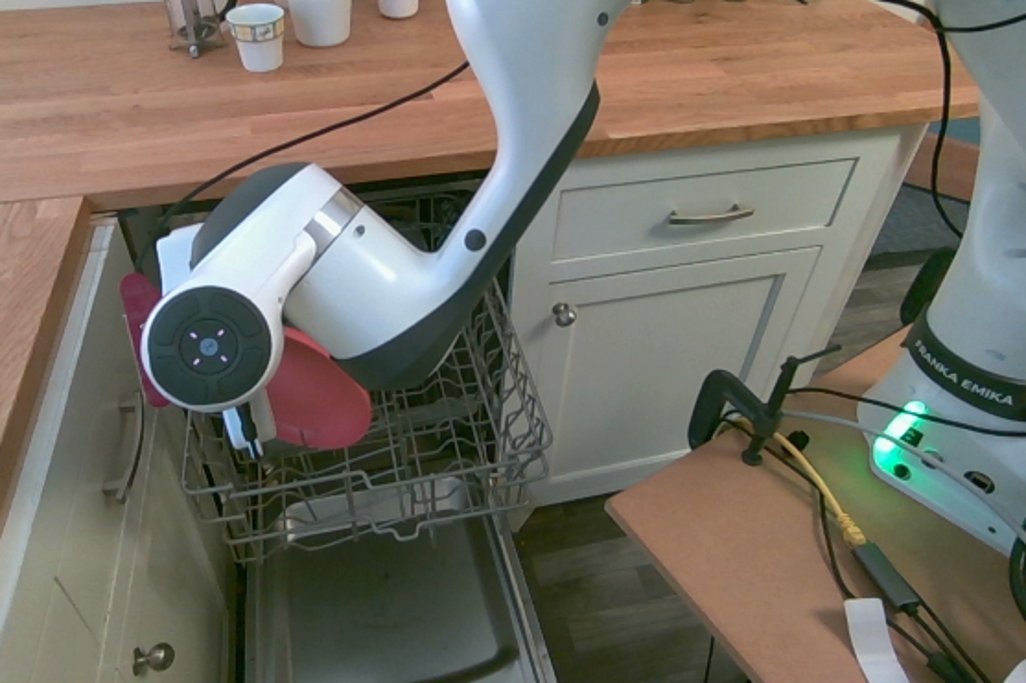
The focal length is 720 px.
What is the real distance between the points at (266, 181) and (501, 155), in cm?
15.7
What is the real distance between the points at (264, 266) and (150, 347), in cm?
8.1
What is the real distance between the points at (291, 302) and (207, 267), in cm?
6.8
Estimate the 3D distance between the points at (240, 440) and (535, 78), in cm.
37.8
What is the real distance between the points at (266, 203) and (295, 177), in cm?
2.7
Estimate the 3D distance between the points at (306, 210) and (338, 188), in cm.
3.5
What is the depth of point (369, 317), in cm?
47.6
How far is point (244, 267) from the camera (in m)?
0.436
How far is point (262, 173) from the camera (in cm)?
48.6
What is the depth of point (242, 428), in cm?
57.1
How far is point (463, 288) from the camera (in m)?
0.477
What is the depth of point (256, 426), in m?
0.590
